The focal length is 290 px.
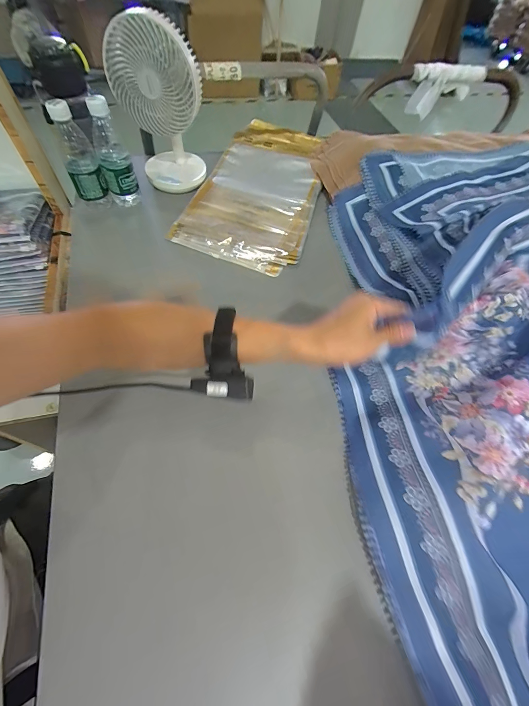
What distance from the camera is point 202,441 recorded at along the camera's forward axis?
410 mm

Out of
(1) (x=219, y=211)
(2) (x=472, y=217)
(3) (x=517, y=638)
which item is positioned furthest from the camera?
(1) (x=219, y=211)

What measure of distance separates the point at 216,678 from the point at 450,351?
488mm

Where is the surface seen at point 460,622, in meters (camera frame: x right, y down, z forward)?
(0.205, 0.283, 0.308)

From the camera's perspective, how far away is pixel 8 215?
51.1cm

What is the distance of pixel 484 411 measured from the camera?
361 mm

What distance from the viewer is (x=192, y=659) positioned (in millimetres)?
319

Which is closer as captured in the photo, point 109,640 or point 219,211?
point 109,640

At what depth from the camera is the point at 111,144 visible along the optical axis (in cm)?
55.4

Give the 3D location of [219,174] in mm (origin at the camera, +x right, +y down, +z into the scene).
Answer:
(-104, -414, 670)

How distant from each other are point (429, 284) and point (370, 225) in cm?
19.2

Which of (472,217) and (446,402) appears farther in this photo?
(472,217)

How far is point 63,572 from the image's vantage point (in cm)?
33.7

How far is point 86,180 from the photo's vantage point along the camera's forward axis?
1.762 feet

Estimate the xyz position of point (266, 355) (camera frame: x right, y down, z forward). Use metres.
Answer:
(0.001, 0.002, 0.320)

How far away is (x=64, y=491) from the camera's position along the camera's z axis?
35.6 centimetres

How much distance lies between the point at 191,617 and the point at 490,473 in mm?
386

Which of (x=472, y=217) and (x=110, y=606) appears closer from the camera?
(x=110, y=606)

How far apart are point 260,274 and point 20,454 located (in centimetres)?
109.3

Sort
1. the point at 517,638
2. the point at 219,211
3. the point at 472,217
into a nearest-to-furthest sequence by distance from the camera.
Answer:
the point at 517,638
the point at 472,217
the point at 219,211

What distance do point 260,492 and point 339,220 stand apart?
0.551m

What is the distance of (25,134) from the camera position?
520mm

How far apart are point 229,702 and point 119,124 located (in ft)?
2.814
